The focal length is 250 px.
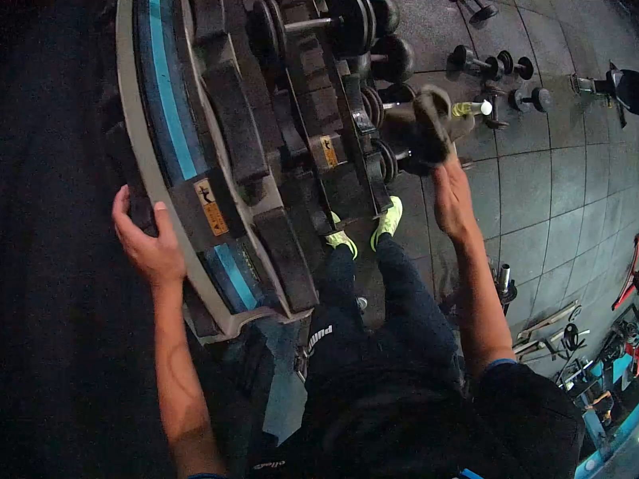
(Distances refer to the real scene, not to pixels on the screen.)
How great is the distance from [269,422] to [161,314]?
2.040 ft

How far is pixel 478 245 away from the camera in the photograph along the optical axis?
308 mm

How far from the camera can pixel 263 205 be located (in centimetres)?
33.3

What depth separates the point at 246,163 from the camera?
10.93 inches

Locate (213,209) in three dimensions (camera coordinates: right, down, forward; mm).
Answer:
(-154, -44, 332)

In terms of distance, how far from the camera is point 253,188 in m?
0.32

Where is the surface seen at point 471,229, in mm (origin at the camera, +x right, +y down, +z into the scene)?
(215, -15, 305)

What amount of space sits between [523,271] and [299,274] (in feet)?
5.99

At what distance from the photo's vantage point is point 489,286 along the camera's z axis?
0.30m

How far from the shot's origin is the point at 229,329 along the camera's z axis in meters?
0.37

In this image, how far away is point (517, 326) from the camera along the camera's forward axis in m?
1.58

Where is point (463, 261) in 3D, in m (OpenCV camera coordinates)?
(0.218, 0.033, 0.331)

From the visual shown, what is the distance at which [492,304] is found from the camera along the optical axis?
0.954ft

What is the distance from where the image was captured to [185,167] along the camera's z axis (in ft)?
1.04
